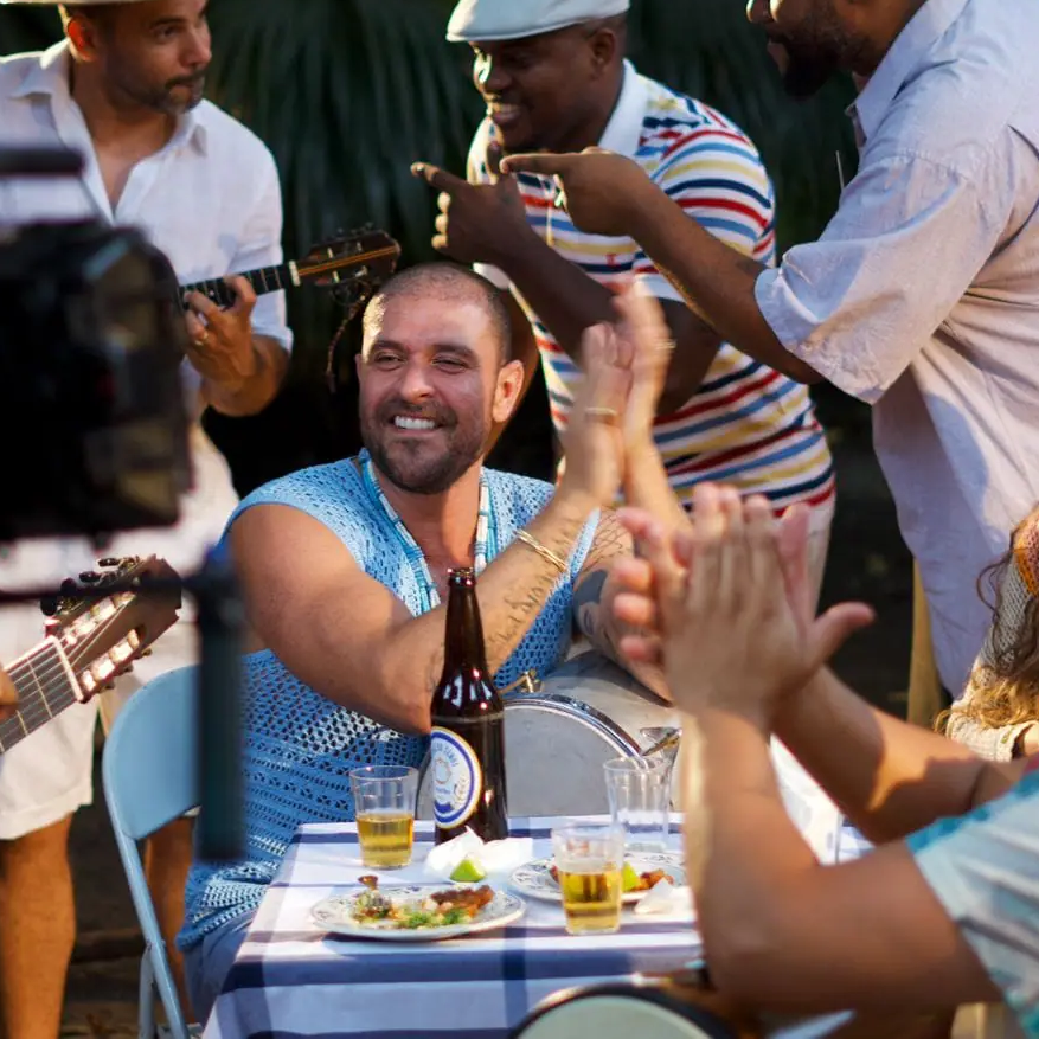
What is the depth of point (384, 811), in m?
2.646
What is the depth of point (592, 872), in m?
2.369
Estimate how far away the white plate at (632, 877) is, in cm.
253.9
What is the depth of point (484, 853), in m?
2.604
